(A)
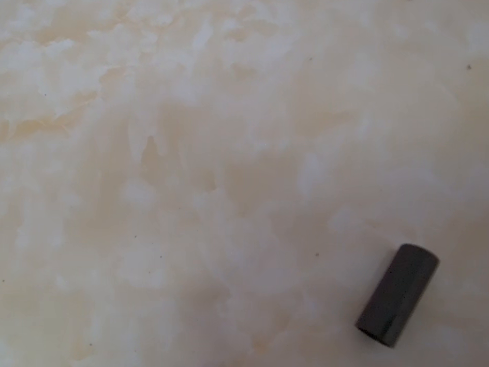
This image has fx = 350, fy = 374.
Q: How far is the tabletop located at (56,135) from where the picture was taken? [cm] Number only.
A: 16.8
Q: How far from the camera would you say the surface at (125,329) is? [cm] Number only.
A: 13.9
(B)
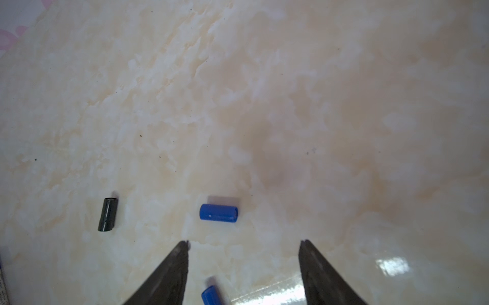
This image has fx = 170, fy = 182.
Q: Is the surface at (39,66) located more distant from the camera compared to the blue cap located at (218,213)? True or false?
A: true
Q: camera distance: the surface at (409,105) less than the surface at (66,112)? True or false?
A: true
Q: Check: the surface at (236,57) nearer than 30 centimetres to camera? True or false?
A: true
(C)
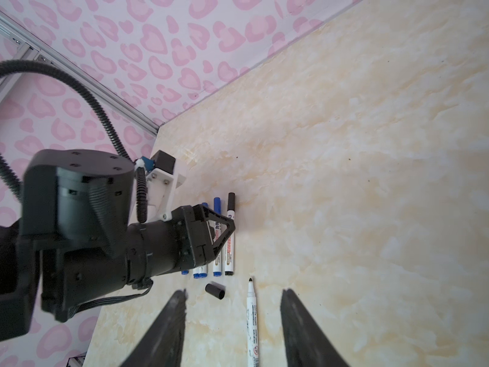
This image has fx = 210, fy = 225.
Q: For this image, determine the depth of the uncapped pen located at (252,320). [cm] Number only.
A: 27.4
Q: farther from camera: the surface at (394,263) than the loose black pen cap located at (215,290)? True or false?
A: false
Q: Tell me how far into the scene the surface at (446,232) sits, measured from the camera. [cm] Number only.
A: 21.2
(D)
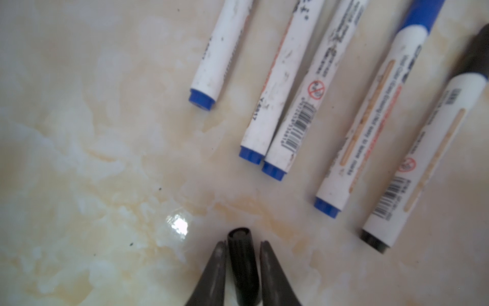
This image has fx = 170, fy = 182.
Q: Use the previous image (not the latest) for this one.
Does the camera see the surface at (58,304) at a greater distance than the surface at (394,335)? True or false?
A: false
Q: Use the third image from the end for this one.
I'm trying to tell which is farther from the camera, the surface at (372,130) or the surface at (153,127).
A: surface at (153,127)
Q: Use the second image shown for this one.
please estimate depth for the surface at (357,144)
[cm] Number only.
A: 13.7
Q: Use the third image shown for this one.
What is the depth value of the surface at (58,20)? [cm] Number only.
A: 50.9
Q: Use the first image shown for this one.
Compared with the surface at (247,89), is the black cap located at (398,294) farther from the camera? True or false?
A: false
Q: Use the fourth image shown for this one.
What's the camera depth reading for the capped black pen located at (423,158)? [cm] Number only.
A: 9.2
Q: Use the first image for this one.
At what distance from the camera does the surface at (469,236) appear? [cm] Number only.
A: 15.0
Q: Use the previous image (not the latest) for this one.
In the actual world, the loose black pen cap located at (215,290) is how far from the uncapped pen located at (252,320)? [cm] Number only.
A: 7.8
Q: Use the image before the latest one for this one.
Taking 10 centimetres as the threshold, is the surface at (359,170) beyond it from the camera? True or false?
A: true
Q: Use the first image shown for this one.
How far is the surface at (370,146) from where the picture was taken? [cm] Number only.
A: 16.2
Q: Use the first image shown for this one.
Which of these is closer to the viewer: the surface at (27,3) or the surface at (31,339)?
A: surface at (31,339)
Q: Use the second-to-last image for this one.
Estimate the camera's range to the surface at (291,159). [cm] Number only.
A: 35.3
